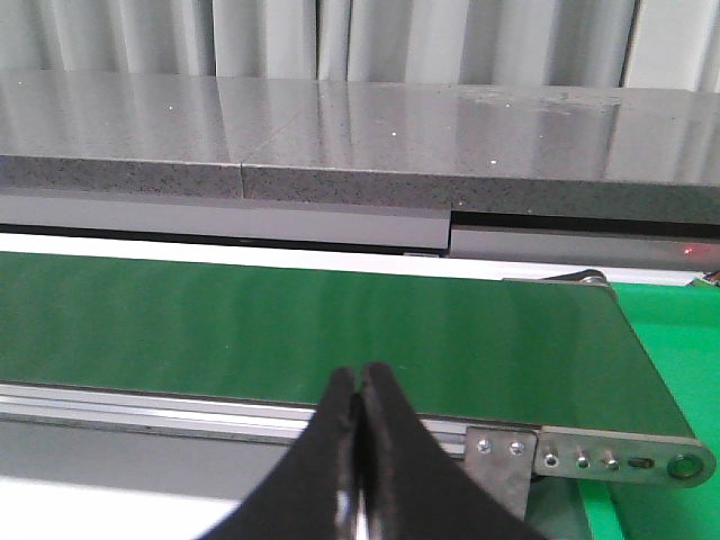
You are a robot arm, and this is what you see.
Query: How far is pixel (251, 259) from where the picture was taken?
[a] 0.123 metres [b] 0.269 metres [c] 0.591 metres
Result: [c] 0.591 metres
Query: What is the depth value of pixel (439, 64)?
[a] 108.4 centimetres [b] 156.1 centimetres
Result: [a] 108.4 centimetres
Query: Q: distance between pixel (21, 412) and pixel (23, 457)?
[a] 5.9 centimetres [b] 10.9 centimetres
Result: [a] 5.9 centimetres
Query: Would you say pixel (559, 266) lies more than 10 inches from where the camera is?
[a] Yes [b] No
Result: [a] Yes
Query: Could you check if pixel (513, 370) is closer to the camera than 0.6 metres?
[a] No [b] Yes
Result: [b] Yes
